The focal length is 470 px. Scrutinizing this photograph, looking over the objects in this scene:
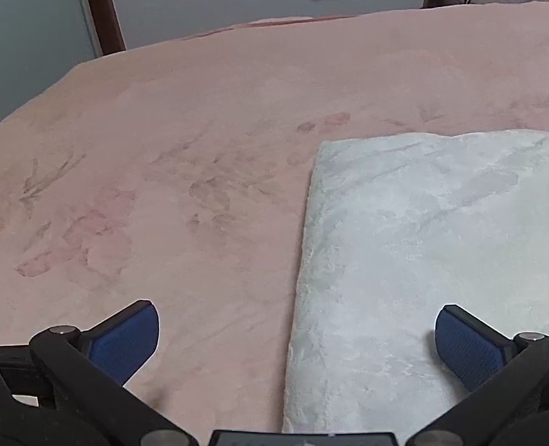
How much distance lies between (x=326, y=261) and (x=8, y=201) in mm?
314

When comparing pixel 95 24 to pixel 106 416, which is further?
pixel 95 24

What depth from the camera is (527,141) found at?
0.224 meters

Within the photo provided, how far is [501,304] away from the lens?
155 millimetres

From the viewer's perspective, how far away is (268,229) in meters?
0.281

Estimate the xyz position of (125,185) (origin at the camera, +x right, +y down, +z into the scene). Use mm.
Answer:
(-116, -28, 352)

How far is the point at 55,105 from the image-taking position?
556mm

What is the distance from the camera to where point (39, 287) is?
0.269 metres

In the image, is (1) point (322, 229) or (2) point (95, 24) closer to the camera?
(1) point (322, 229)

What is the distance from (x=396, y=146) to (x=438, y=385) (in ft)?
0.520

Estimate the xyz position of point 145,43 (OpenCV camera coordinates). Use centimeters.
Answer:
(-46.3, -62.5, 151.8)

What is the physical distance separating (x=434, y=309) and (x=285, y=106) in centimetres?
30.7

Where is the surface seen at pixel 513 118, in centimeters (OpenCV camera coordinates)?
(19.5, -8.5, 34.1)

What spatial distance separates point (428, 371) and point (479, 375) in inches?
1.09

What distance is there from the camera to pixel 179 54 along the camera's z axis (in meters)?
0.635

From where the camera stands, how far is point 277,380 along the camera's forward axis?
0.192m

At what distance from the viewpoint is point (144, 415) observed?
72mm

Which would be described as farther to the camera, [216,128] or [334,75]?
[334,75]

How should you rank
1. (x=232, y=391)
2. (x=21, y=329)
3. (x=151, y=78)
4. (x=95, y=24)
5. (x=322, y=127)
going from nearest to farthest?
(x=232, y=391) → (x=21, y=329) → (x=322, y=127) → (x=151, y=78) → (x=95, y=24)

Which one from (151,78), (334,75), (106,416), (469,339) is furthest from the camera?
(151,78)

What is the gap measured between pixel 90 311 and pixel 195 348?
0.243 feet

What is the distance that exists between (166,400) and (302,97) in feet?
1.056

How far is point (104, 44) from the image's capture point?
1.481 metres
